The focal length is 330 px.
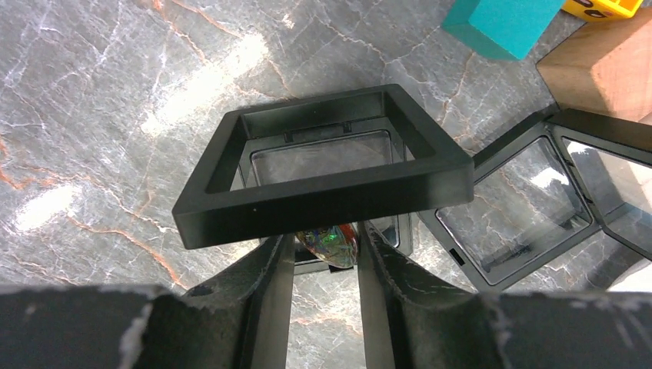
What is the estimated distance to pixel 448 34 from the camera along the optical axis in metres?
0.131

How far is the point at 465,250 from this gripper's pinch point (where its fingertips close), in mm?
71

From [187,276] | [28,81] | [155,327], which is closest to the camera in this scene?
[155,327]

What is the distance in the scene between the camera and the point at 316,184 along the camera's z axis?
7.4 cm

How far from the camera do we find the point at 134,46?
126mm

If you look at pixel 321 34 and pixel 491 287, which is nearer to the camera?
pixel 321 34

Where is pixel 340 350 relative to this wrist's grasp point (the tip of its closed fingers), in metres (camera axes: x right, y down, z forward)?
(0.008, 0.077, 0.042)

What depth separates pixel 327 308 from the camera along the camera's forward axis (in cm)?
18.0

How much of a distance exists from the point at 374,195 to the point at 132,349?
2.10 inches

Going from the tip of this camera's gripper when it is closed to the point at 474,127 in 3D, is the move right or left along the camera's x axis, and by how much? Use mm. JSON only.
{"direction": "right", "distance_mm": 65}

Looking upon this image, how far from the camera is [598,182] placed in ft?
0.458

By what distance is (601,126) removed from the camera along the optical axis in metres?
0.113

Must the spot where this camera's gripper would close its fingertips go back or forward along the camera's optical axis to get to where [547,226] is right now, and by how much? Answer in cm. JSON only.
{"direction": "forward", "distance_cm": 1.9}

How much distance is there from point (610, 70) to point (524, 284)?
119 mm

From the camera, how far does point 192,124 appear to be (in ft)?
0.453

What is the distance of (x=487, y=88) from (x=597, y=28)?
1.61 inches

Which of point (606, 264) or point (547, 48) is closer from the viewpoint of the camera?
point (547, 48)

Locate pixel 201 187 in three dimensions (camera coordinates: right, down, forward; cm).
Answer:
(-3.2, 0.1, 8.2)

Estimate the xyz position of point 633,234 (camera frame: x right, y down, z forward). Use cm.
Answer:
(12.5, 2.0, 13.7)

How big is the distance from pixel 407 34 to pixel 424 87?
22 mm

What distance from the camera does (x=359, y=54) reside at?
13.2cm

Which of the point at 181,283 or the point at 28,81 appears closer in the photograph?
the point at 28,81

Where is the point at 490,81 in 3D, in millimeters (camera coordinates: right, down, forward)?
(67, -44, 139)

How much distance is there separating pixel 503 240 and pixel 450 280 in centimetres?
3.4

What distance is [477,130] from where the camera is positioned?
0.147 metres

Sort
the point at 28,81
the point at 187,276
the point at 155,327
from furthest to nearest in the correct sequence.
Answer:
the point at 187,276 → the point at 28,81 → the point at 155,327

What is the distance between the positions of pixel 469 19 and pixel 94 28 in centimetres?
13.4
